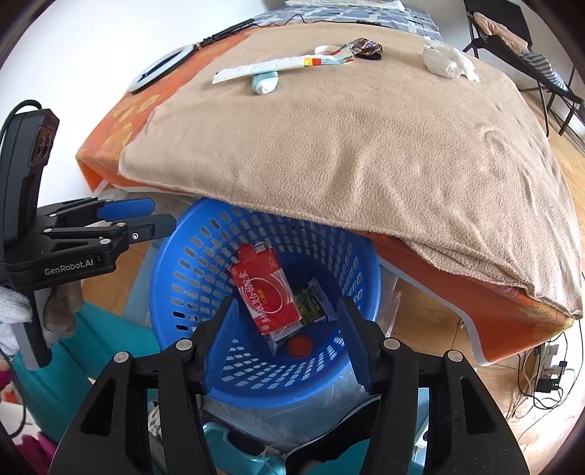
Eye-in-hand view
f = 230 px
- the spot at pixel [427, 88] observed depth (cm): 19.5
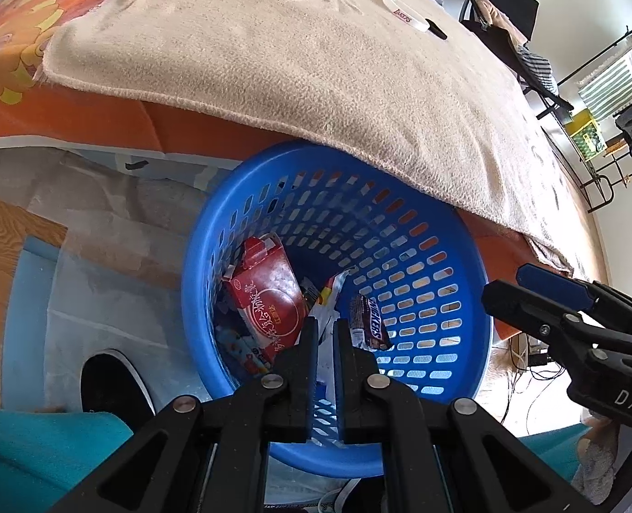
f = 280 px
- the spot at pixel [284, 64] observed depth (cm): 12.9
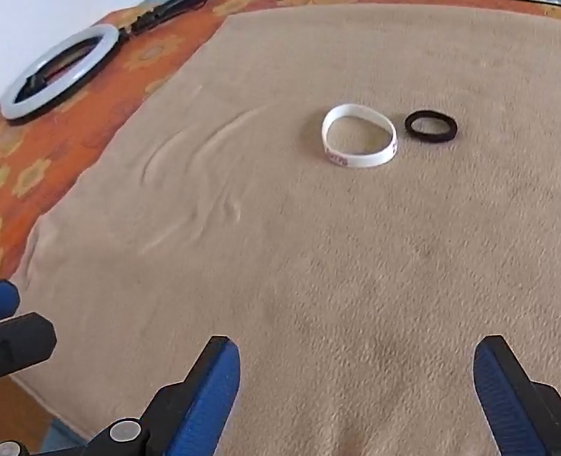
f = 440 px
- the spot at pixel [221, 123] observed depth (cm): 40.4
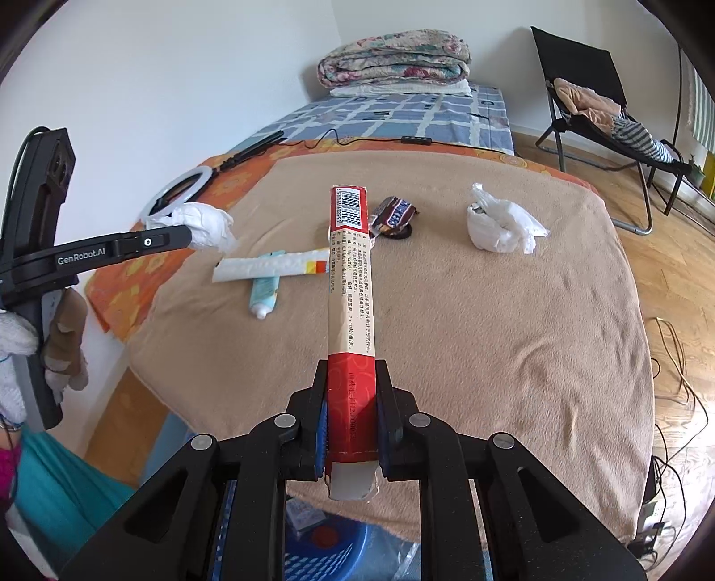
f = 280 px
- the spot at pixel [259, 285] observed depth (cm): 30.8
